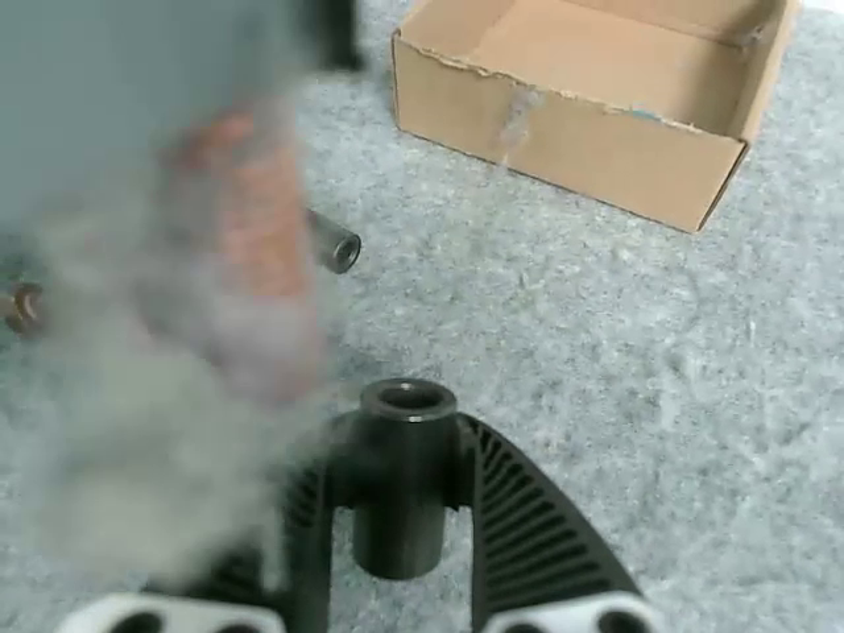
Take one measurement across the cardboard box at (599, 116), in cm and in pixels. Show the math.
Actual size ≈ 15.4 cm
Endpoints: (396, 116), (760, 116)
Size in pixels = 760 - 396 = 364 px
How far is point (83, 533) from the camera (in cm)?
18.7
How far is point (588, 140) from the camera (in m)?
0.240
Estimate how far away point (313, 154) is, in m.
0.283
